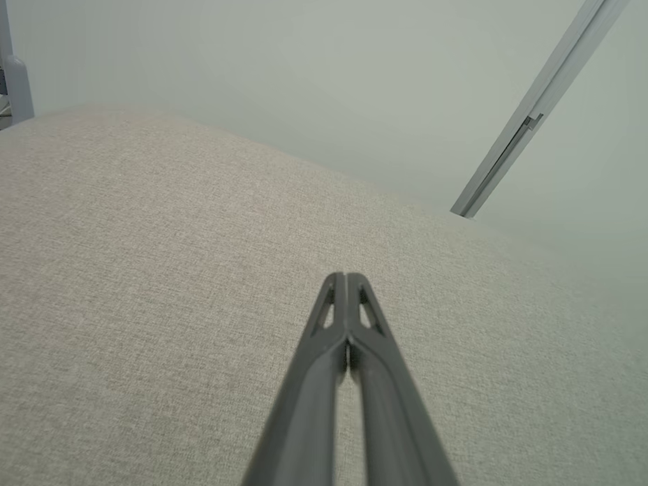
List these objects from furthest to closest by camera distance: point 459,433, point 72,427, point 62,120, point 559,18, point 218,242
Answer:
1. point 559,18
2. point 62,120
3. point 218,242
4. point 459,433
5. point 72,427

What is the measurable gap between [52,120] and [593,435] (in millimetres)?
582

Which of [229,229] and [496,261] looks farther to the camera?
[496,261]

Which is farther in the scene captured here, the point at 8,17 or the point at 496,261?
the point at 8,17

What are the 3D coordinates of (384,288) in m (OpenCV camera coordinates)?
(0.052, 0.039, 0.289)

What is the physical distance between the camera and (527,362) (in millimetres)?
273

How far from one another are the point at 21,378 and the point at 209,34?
666mm

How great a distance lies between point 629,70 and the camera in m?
0.590

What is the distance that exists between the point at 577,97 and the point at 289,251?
2.291 ft

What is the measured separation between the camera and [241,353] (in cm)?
21.0

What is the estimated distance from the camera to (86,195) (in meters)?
0.282

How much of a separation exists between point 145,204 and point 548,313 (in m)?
0.402

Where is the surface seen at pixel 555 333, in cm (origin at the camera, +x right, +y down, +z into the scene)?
(23.3, 9.1, 31.6)

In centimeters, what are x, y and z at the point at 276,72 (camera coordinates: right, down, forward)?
(-8.9, -33.0, 67.9)

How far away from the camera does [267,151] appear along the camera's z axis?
1.471 feet

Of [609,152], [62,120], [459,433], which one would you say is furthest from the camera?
[609,152]

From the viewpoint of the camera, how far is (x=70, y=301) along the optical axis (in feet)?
0.680

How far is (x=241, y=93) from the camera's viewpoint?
0.711 m

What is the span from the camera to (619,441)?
0.239 metres

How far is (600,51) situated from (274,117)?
638mm

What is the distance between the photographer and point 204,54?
0.676m

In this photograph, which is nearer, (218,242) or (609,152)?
(218,242)
